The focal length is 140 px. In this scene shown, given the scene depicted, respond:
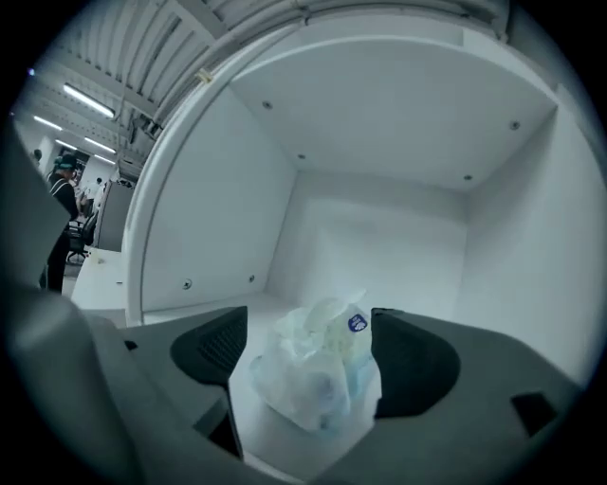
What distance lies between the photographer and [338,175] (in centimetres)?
29.8

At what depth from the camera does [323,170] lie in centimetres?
30.8

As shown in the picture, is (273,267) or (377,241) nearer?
(377,241)

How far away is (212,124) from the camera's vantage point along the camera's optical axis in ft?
0.442

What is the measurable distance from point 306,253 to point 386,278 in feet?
0.539

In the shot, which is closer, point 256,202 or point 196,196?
point 196,196

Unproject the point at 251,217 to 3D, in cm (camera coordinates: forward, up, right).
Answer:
(24.4, 4.3, -9.4)

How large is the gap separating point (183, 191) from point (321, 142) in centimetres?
22.8

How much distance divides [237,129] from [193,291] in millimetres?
242

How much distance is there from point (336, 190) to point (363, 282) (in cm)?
19.6

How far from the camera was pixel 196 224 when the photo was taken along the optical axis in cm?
15.8

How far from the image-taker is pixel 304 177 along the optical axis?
326 millimetres

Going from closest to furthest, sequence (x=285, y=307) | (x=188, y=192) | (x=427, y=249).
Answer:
(x=188, y=192), (x=427, y=249), (x=285, y=307)

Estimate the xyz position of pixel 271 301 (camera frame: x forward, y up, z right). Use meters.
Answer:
(0.283, -0.127, -0.069)

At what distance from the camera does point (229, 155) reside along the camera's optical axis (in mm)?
172

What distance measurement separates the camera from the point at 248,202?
23.0 centimetres

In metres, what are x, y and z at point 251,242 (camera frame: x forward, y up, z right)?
(0.259, -0.003, -0.099)

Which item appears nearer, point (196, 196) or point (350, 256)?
point (196, 196)

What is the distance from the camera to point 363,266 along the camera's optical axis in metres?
0.255

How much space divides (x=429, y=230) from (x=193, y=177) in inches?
14.85

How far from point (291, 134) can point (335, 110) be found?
0.316 feet

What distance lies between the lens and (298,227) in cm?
31.6

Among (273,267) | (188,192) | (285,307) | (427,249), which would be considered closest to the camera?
(188,192)
